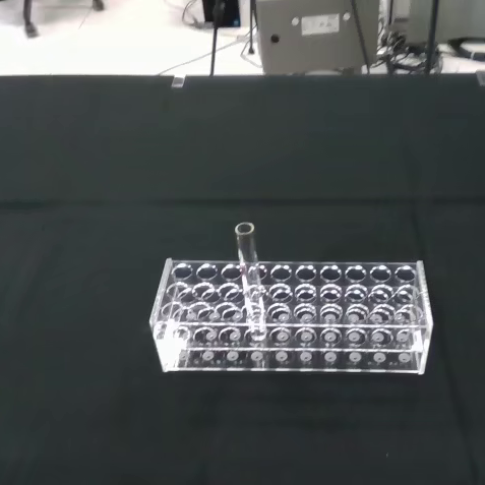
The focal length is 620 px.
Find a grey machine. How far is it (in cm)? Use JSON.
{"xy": [308, 33], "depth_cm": 205.3}
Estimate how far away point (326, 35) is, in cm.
206.9
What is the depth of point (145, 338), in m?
0.628
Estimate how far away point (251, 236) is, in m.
0.524
